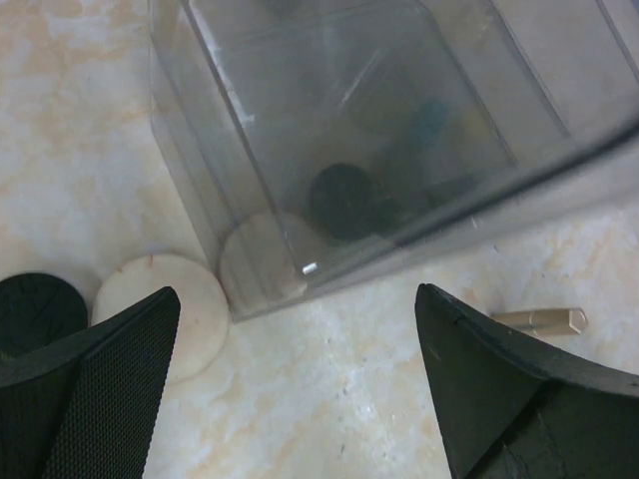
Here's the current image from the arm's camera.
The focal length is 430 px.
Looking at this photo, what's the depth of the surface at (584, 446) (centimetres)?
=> Roughly 6.2 centimetres.
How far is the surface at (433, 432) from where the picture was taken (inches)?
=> Roughly 13.3 inches.
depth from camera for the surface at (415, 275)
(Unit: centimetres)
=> Roughly 36.5 centimetres.
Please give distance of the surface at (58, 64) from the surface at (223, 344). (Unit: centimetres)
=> Roughly 23.7 centimetres.
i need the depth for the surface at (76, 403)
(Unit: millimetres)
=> Roughly 76 millimetres.
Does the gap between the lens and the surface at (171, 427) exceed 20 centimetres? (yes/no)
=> Yes.
